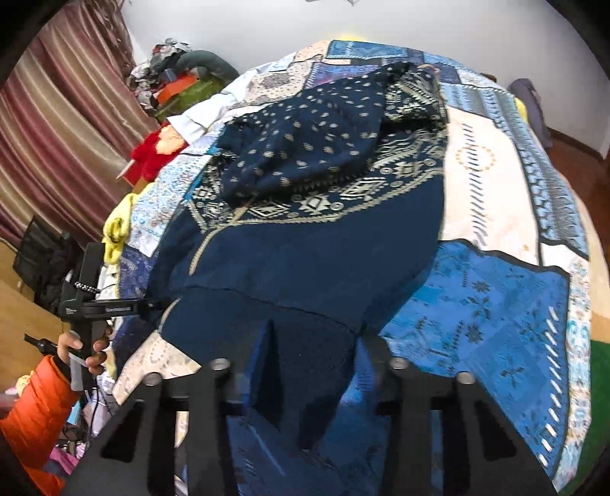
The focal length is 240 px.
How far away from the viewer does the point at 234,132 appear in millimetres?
438

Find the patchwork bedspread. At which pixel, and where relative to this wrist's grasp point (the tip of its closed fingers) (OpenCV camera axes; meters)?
[492,290], offset (0.123, -0.013, -0.009)

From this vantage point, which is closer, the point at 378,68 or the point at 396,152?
the point at 396,152

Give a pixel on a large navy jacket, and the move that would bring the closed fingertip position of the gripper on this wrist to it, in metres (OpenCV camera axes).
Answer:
(317, 244), offset (0.006, -0.045, 0.051)

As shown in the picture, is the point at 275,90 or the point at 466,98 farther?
the point at 275,90

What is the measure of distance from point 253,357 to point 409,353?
0.088 meters

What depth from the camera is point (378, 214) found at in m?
0.193

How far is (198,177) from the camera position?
0.434 metres

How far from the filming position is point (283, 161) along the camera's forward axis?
26.0 cm

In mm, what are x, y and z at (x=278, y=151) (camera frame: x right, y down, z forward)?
(-35, -126, 260)

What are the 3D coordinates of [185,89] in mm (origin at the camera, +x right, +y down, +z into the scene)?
(-830, -1135, 1132)

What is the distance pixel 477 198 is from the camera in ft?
0.585

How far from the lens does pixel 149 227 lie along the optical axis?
0.389 m

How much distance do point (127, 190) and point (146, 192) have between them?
33.77 inches

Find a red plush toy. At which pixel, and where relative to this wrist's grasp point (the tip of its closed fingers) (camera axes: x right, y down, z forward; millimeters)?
(153, 153), offset (-488, -360, 437)

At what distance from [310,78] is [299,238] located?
59.1 cm

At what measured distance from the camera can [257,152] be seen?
27.0 centimetres

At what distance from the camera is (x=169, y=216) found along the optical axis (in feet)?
1.325

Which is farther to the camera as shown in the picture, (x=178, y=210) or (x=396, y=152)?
(x=178, y=210)

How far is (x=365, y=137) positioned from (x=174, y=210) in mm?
376
